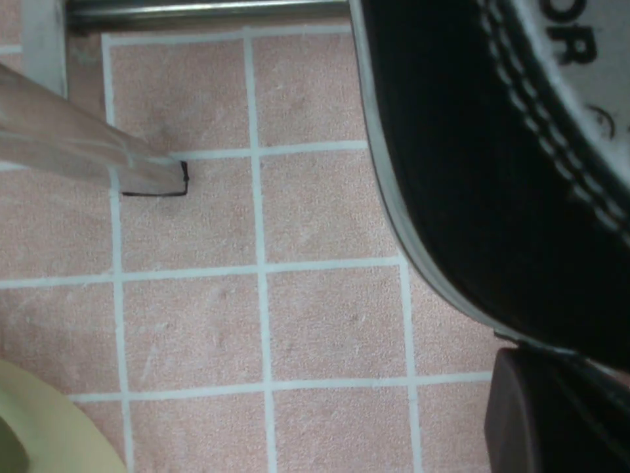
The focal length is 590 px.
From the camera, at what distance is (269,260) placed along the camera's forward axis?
20.0 centimetres

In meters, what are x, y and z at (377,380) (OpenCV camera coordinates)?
(0.021, 0.048, 0.198)

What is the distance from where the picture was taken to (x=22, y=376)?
185 mm

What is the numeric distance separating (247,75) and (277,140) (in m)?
0.025

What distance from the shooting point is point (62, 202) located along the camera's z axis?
0.201m

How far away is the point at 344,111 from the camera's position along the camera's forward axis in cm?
20.4

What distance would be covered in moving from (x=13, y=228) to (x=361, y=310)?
121mm

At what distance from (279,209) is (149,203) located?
0.044m

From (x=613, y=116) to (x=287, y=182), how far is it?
0.117 metres

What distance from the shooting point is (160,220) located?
201mm

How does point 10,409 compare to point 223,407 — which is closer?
point 10,409

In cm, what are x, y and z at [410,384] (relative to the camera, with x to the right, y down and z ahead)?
(3.2, 4.9, 19.8)

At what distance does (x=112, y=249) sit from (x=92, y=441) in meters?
0.062

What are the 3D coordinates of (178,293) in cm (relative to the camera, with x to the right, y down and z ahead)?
(-4.6, 1.9, 19.9)

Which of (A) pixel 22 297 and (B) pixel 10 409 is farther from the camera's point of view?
(A) pixel 22 297

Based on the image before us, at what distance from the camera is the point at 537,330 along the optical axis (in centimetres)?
10.0

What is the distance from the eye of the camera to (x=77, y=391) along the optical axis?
19.8 centimetres

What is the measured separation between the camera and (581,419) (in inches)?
3.60

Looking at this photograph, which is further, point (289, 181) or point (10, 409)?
point (289, 181)

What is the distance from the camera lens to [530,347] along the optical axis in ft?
0.349

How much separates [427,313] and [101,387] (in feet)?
0.368
